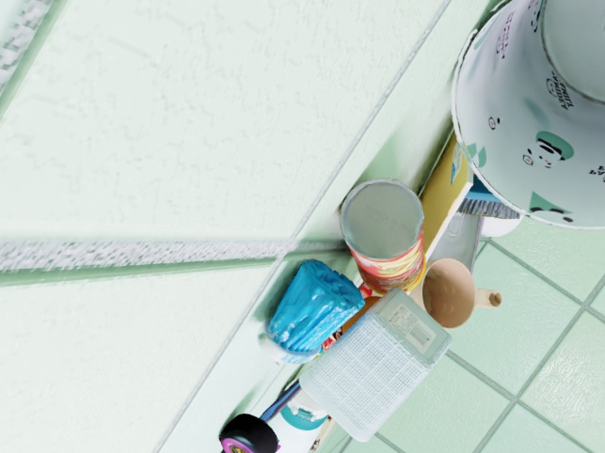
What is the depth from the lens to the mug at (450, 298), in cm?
105.2
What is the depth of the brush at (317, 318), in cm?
80.8
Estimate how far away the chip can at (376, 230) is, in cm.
80.0
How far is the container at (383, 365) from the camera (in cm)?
81.8
